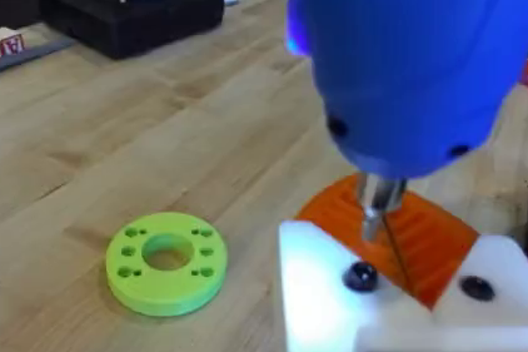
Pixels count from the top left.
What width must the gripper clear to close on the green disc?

I'd put it at 8.6 cm.

